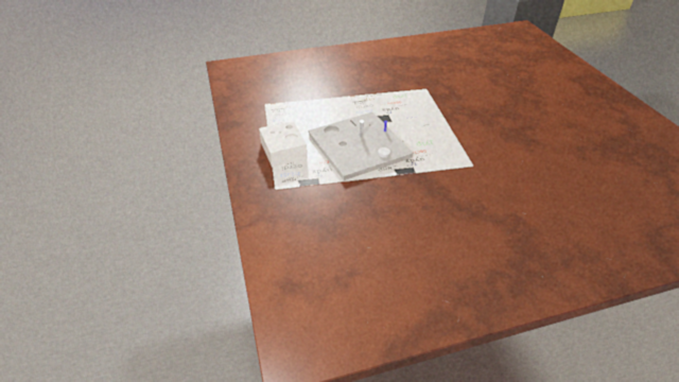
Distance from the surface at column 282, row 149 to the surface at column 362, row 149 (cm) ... 18.6 centimetres
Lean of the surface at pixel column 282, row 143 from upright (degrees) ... 87 degrees
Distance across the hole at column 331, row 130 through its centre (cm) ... 3.9 centimetres
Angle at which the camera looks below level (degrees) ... 43 degrees
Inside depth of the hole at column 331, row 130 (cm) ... 0.7 centimetres
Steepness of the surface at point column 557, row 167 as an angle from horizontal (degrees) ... 0 degrees
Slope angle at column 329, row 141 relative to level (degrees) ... 0 degrees
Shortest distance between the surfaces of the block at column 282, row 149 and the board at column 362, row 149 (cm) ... 3.1 centimetres
